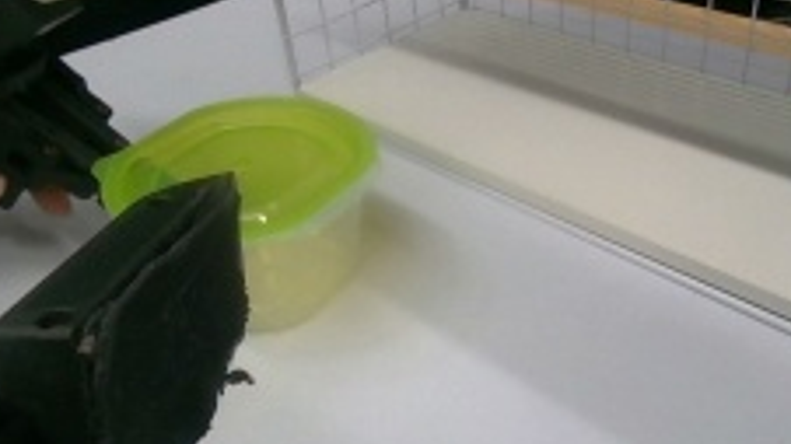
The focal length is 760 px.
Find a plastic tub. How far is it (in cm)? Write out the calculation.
Pixel: (295, 145)
Edges: (178, 120), (354, 264)
Size in the image = sqrt((354 - 178)^2 + (264 - 120)^2) = 227 px
Physical size: about 10.5 cm
Distance = focal length * physical size / size in the image = 760 * 10.5 / 227 = 35.2 cm
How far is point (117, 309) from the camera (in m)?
0.066
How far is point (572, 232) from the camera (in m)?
0.348
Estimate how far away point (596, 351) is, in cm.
28.9
